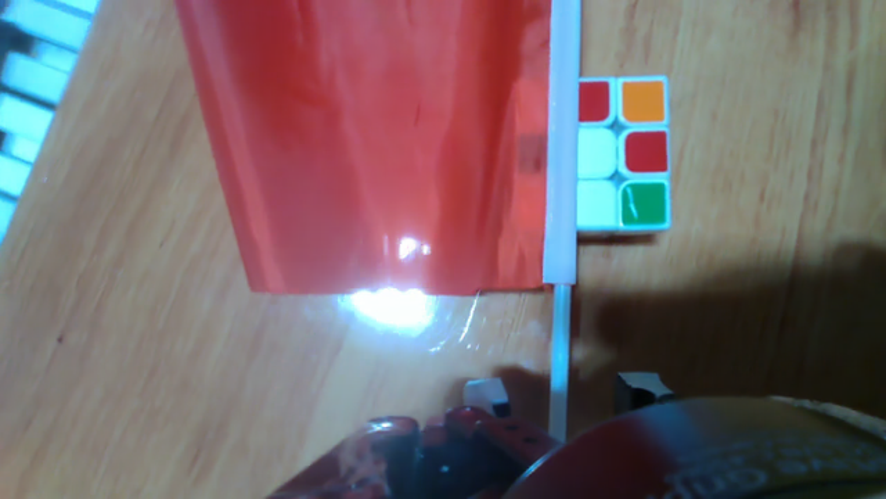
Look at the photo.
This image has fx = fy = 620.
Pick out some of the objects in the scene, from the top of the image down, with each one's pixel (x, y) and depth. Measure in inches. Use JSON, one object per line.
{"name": "white keyboard", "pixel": [40, 40], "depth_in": 11.6}
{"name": "rubik's cube", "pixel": [623, 139], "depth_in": 8.7}

